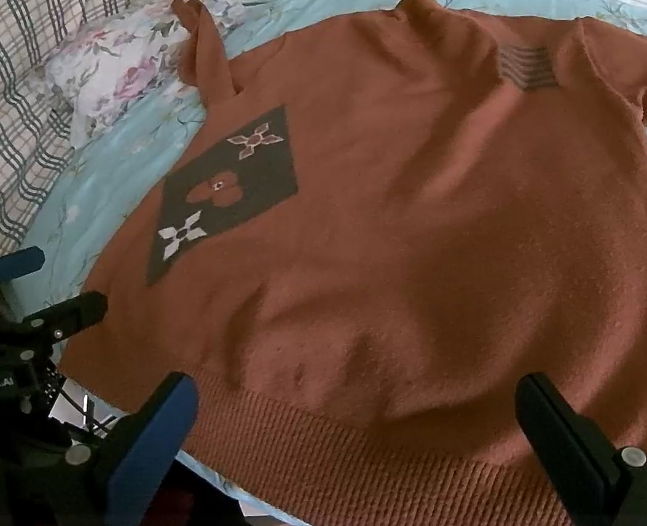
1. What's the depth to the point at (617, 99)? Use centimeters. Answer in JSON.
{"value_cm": 22.9}
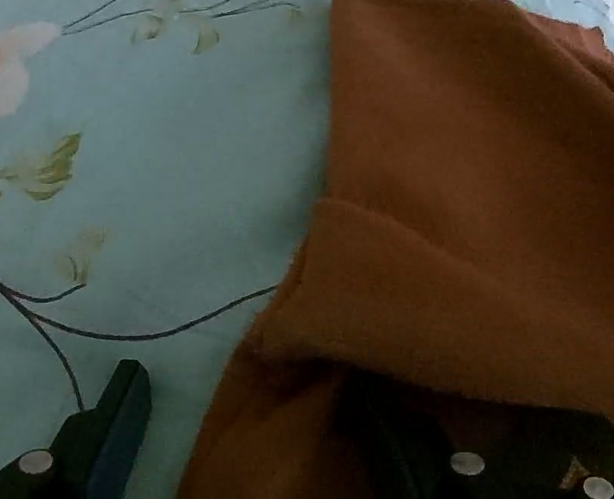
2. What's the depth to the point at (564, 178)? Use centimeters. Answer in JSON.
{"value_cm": 14.4}
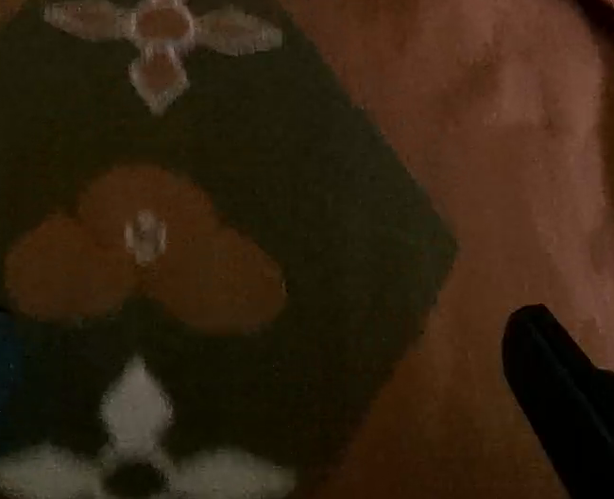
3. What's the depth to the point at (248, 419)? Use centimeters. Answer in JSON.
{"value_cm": 14.2}
